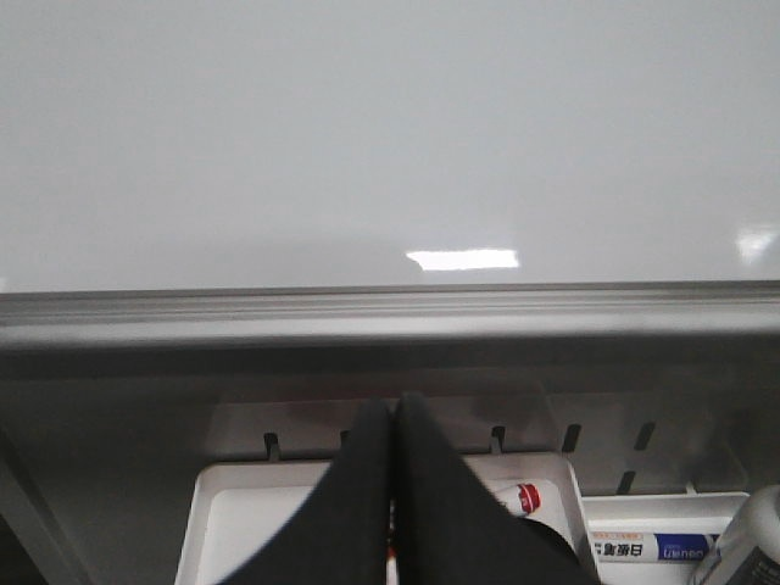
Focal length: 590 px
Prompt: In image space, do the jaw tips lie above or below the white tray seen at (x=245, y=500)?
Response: above

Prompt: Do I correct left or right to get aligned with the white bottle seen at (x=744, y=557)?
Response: right

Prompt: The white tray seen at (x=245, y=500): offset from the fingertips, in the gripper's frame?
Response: 0.077m left, 0.150m down, 0.159m forward

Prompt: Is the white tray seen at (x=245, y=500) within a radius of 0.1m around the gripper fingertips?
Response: no

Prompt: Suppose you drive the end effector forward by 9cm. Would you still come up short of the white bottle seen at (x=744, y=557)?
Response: yes

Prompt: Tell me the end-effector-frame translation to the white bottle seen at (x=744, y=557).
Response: 0.165m right, 0.150m down, 0.117m forward

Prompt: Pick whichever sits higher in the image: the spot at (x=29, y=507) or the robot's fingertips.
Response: the robot's fingertips

